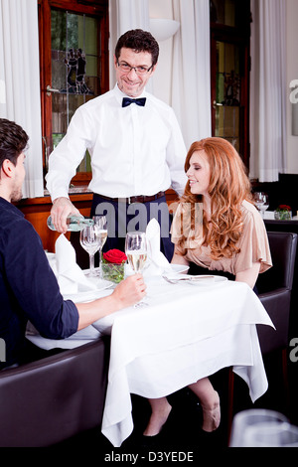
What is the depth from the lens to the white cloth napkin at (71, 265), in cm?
180.9
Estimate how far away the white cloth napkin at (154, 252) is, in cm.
205.1
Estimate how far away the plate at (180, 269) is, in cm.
214.6
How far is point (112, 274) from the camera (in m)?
1.938
